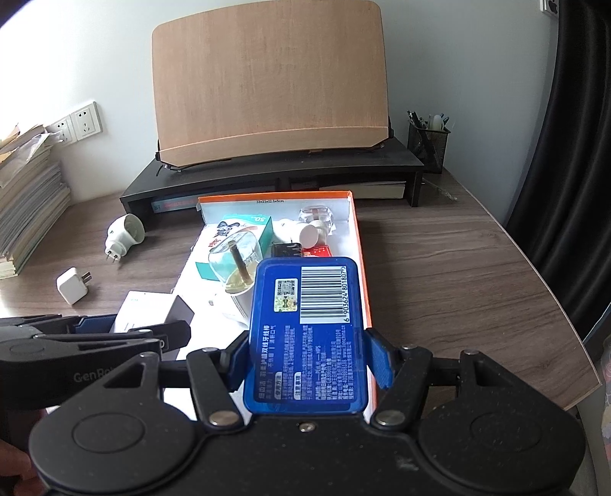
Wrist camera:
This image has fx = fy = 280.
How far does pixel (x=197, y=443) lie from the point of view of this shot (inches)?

1.8 inches.

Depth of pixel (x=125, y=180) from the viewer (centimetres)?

58.3 centimetres.

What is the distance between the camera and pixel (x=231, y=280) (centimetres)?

25.7 centimetres.

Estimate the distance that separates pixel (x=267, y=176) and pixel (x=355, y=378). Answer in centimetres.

34.7 centimetres.

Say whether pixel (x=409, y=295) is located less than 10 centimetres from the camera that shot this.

No.

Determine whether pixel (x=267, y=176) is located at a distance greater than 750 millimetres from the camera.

No.

